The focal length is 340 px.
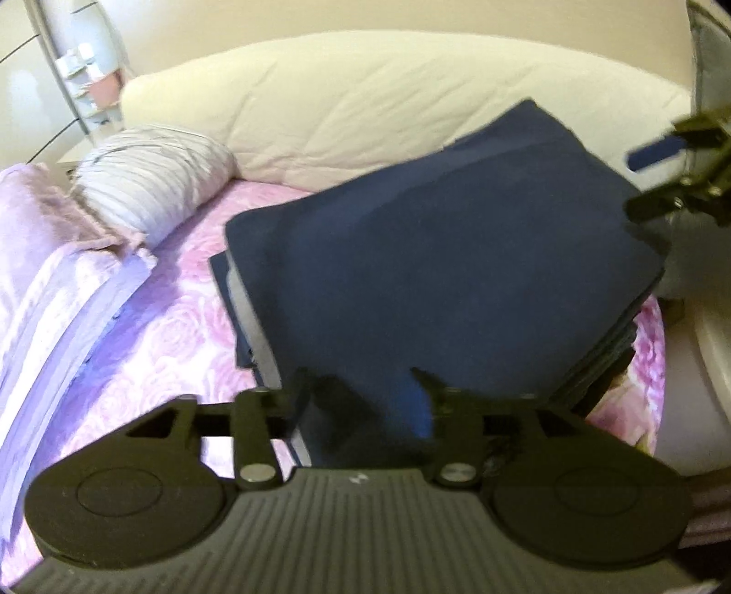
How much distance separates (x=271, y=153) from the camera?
676mm

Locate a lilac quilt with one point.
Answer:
(48, 255)

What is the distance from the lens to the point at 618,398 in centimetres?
35.0

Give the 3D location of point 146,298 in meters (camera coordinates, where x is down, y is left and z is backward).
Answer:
(0.004, 0.457, -0.610)

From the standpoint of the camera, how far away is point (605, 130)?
1.251 feet

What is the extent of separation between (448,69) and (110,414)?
0.837 m

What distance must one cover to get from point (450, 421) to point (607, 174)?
12.61 inches

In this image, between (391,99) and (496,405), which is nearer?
(496,405)

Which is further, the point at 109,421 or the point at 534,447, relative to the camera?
the point at 109,421

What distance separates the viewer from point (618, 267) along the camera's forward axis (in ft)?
0.622

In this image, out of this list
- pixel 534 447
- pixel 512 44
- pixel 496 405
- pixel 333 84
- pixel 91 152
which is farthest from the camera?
pixel 91 152

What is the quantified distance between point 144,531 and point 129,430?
35mm

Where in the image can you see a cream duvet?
[389,118]

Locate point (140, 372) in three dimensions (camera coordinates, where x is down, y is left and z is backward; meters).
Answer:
(0.138, 0.407, -0.510)

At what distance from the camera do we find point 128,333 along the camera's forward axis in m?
0.565

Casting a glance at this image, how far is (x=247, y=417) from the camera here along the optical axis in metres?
0.081

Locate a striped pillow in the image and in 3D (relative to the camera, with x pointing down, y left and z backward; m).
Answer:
(150, 178), at (-0.263, 0.475, -0.614)

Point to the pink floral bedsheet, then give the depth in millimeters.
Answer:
(173,329), 552 millimeters

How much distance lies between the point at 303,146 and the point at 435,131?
271mm

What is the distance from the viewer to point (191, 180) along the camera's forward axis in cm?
66.5

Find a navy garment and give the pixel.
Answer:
[438,255]

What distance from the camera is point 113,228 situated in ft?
1.756
